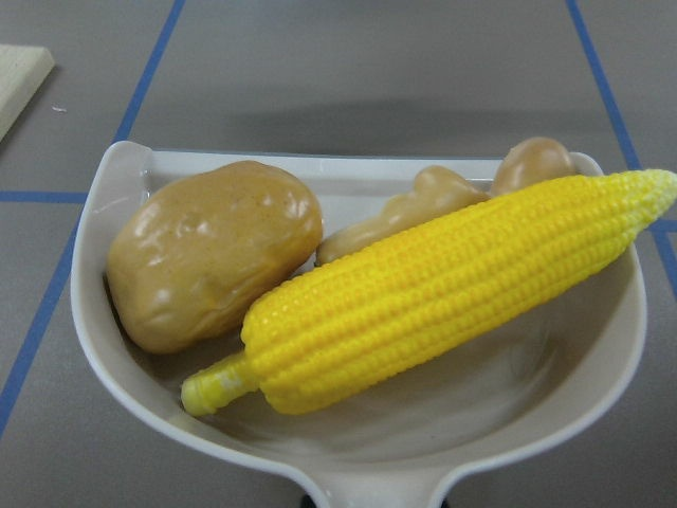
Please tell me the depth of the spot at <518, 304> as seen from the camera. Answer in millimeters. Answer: Approximately 180 mm.
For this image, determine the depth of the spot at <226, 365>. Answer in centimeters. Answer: Roughly 18.1 cm from the viewpoint.
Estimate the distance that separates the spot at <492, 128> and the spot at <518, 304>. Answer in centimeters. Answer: Looks like 25.1 cm.
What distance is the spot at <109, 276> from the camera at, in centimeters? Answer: I'd estimate 19.5 cm.
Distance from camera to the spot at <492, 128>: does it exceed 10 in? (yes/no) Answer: Yes.
